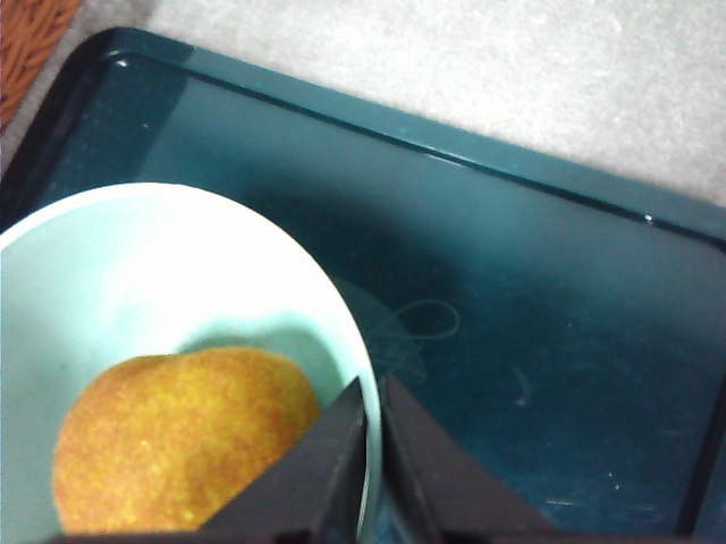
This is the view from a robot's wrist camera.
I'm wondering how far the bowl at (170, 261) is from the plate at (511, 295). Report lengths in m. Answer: 0.101m
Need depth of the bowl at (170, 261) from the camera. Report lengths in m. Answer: 0.138m
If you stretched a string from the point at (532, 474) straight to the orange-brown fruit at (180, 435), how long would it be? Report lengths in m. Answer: 0.098m
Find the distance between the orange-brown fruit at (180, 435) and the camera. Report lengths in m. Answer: 0.113m
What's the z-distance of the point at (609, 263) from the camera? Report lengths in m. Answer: 0.157m
